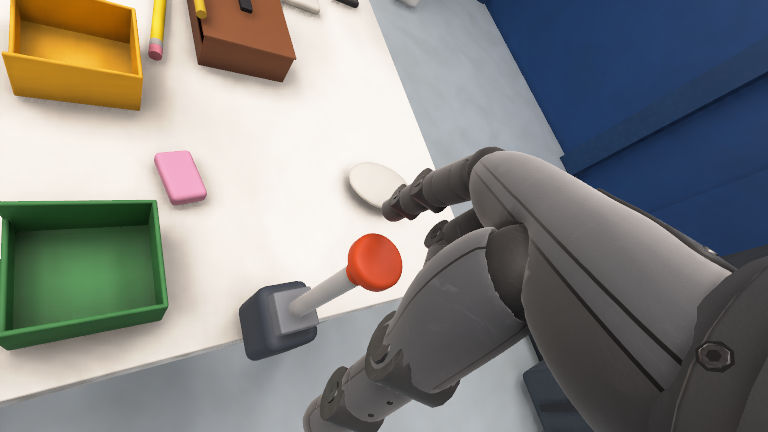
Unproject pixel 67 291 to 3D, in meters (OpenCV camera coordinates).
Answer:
(-0.267, 0.064, 0.291)

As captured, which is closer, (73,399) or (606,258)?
(606,258)

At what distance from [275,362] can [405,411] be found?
0.511 meters

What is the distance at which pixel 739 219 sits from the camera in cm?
234.0

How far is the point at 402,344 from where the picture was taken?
9.8 cm

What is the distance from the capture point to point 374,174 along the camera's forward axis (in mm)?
536

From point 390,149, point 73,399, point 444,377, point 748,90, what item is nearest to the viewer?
point 444,377

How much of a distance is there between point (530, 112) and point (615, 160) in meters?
0.836

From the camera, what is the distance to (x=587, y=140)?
10.277 feet

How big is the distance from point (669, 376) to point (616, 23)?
3832 millimetres

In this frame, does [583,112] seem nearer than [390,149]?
No

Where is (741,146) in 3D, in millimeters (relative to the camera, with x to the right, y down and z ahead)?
(2470, -480, 2387)

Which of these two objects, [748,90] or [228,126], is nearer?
[228,126]

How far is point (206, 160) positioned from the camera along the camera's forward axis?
417 millimetres

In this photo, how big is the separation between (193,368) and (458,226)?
1.032 m

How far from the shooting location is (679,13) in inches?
102.67

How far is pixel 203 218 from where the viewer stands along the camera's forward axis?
38.6 centimetres

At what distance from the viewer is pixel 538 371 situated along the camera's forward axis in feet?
4.969

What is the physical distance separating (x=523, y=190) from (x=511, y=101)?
3.353 meters

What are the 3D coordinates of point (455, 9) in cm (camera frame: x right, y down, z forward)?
(67.8, -195.7, 327.5)

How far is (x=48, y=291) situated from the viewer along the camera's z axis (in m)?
0.285

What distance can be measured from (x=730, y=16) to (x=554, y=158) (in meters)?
1.420

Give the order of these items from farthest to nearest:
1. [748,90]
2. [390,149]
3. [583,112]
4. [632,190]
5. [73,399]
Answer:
[583,112] → [632,190] → [748,90] → [73,399] → [390,149]
